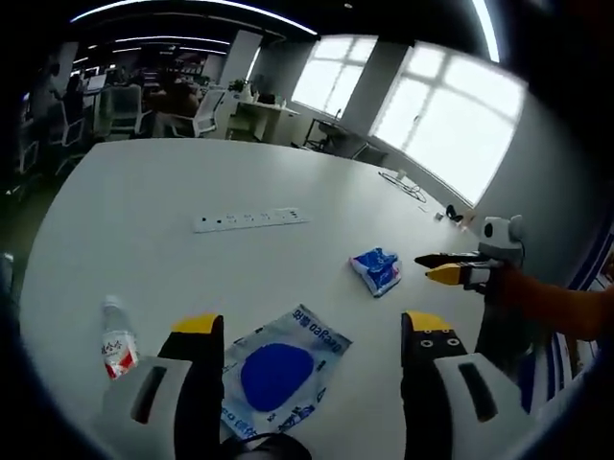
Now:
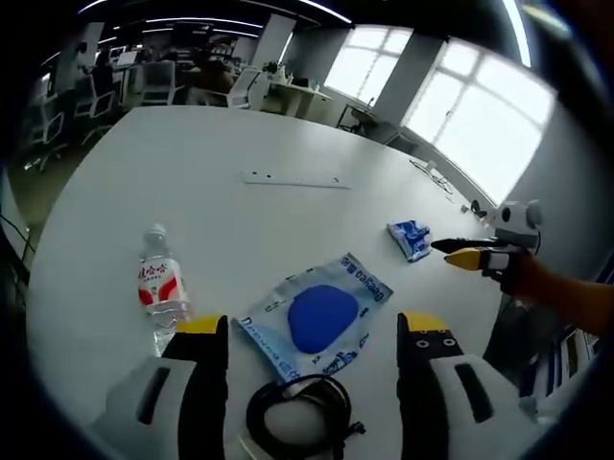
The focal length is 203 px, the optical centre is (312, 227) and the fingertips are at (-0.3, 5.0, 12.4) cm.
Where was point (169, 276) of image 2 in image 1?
[124, 352]
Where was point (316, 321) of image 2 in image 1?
[269, 380]
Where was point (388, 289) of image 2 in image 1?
[345, 340]
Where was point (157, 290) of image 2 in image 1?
[117, 366]
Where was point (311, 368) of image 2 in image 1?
[266, 426]
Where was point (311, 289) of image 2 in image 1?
[262, 349]
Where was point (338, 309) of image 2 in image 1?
[291, 366]
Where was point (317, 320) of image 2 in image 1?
[269, 379]
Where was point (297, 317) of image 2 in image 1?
[250, 378]
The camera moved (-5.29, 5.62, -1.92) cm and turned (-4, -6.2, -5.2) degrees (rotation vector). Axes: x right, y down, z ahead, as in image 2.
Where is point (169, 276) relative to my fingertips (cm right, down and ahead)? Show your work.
Match in image 1: (124, 352)
Lens distortion: too large to triangulate
Depth by eye ~ 15.4 cm
Right of the camera ~ -13.7 cm
Down from the camera ~ 4.7 cm
Offset = (right, down, depth) - fingertips = (-13.7, 4.7, 15.4) - (-0.3, 5.0, 12.4) = (-13.4, -0.3, 3.0) cm
Would the fingertips close on that exact spot? no
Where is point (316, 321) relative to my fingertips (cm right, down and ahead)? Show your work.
Match in image 1: (269, 380)
Lens distortion: too large to triangulate
Depth by eye ~ 22.6 cm
Right of the camera ~ 0.4 cm
Down from the camera ~ 11.3 cm
Offset = (right, down, depth) - fingertips = (0.4, 11.3, 22.6) - (-0.3, 5.0, 12.4) = (0.7, 6.3, 10.2) cm
Would the fingertips close on that exact spot? no
